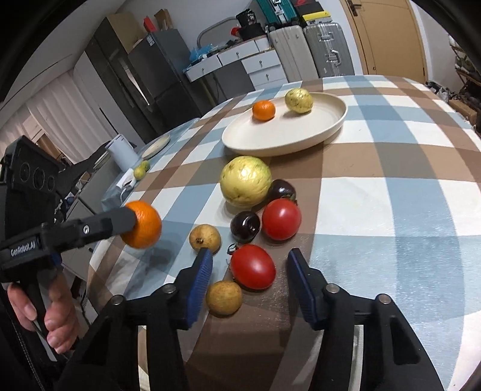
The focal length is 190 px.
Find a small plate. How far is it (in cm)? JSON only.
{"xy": [162, 141], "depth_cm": 87.9}
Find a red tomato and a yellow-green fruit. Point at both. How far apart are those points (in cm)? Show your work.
Red tomato: pixel (252, 268), depth ~ 11.4 cm
Yellow-green fruit: pixel (246, 178), depth ~ 15.2 cm
Gap across the image ~ 6.3 cm
Depth gap = 15.2 - 11.4 = 3.8 cm
Distance = sqrt(gap across the image**2 + depth gap**2) = sqrt(6.3**2 + 3.8**2) = 7.4 cm
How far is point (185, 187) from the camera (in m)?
0.270
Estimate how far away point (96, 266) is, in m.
0.244
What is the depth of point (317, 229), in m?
0.140
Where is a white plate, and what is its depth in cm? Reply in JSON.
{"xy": [289, 132], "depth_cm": 25.3}
